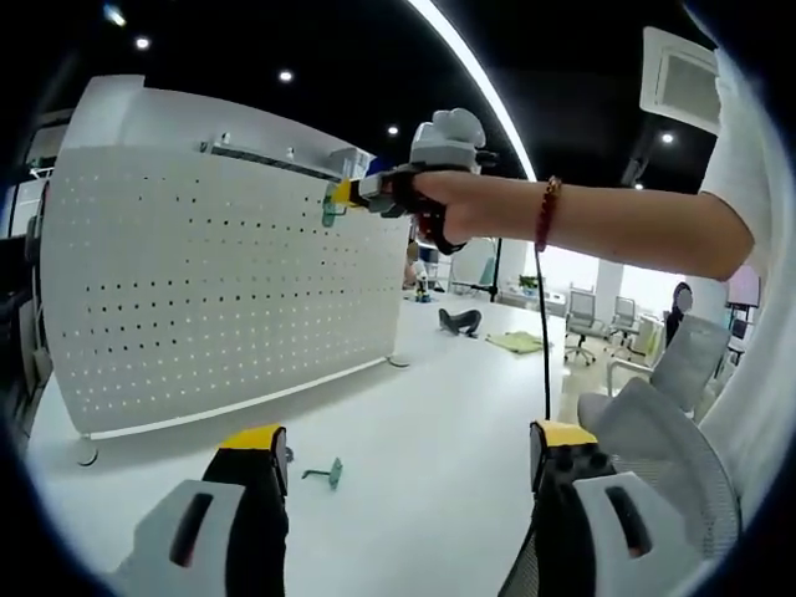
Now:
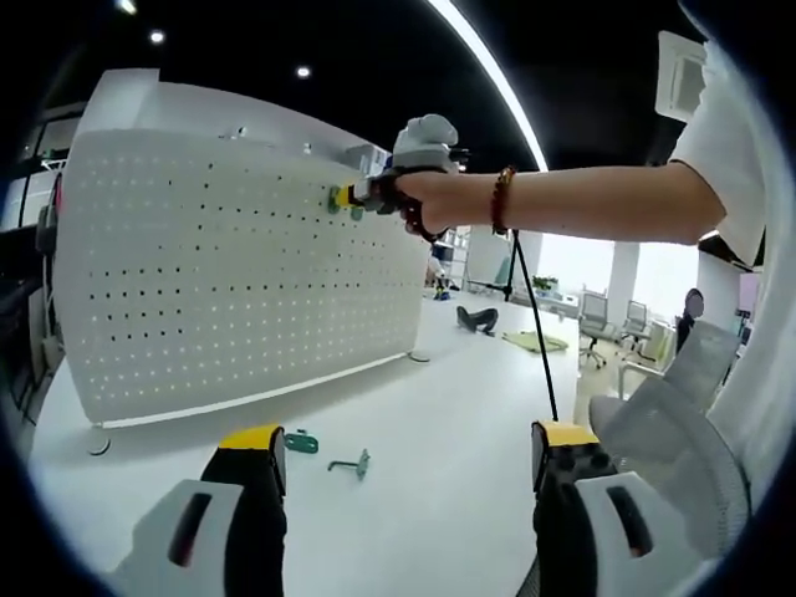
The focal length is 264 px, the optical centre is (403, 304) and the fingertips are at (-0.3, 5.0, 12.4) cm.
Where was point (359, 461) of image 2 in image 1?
[331, 469]
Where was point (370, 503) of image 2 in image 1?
[347, 510]
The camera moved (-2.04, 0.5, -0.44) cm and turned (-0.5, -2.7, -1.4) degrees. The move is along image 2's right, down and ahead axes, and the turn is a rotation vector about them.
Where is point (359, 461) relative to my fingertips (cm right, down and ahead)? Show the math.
Same point in image 1: (331, 469)
Lens distortion: too large to triangulate
Depth by eye ≈ 25.7 cm
Right of the camera ≈ -5.0 cm
Down from the camera ≈ 17.7 cm
From the fingertips = (right, down, depth) - fingertips = (-5.0, 17.7, 25.7) - (-0.3, 5.0, 12.4) = (-4.7, 12.7, 13.3) cm
Is that point where the fingertips would close? no
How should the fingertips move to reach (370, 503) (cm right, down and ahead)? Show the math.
Same point in image 1: (347, 510)
Lens distortion: too large to triangulate
Depth by eye ≈ 21.6 cm
Right of the camera ≈ -3.5 cm
Down from the camera ≈ 20.7 cm
From the fingertips = (right, down, depth) - fingertips = (-3.5, 20.7, 21.6) - (-0.3, 5.0, 12.4) = (-3.2, 15.7, 9.2) cm
Is that point where the fingertips would close? no
